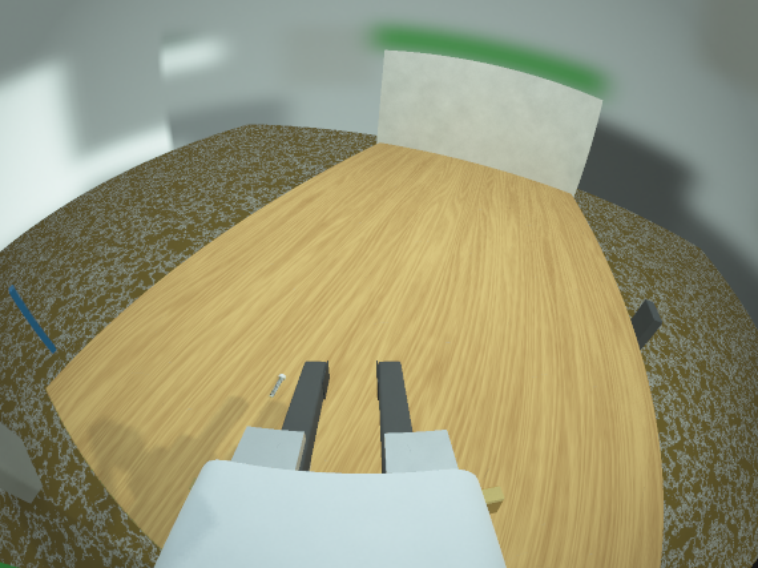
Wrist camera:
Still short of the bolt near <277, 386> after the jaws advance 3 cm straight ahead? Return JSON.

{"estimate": true}

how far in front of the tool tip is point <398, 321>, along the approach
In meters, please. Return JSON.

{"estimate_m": 0.157}

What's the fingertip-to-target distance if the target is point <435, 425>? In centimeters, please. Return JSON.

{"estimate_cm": 12.2}

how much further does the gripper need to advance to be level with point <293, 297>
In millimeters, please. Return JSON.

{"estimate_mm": 180}

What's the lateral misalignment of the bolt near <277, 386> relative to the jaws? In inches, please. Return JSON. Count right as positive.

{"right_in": -2.8}

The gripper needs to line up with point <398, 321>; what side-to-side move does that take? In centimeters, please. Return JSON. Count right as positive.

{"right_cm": 3.8}

